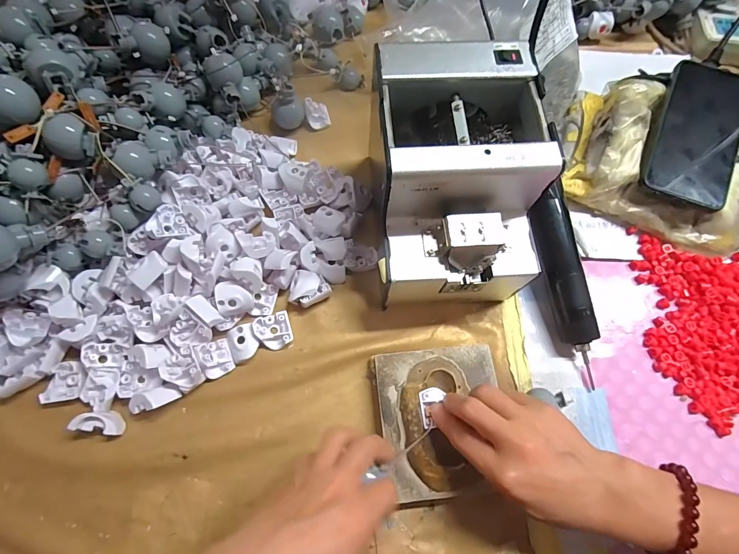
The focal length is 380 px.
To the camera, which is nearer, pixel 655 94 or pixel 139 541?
pixel 139 541

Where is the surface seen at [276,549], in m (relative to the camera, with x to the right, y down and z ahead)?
(-0.048, 0.142, 0.200)

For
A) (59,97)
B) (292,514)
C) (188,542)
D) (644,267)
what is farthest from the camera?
(644,267)

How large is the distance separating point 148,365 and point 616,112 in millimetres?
521

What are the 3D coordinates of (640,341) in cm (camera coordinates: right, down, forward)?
(26.6, 6.3, 37.7)

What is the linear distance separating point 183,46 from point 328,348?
0.391 metres

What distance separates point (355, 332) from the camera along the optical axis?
0.368m

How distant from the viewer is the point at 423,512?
1.047ft

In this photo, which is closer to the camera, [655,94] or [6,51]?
[6,51]

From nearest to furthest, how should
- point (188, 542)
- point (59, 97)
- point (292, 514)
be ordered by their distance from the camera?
point (292, 514)
point (188, 542)
point (59, 97)

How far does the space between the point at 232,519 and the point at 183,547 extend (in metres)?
0.039

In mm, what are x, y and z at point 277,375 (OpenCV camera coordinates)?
(-84, 89, 349)

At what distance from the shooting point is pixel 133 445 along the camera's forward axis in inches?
12.95

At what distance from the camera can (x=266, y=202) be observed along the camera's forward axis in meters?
0.407

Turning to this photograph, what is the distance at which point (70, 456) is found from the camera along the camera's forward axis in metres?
0.323

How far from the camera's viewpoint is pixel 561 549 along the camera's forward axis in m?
0.312

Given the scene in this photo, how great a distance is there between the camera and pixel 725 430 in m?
0.345

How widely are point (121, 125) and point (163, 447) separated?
29.4 cm

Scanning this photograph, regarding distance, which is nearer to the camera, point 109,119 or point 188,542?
point 188,542

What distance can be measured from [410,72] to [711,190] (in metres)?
0.322

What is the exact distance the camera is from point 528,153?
0.274 meters

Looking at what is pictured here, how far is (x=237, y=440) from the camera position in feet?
1.077

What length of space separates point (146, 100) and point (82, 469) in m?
0.337
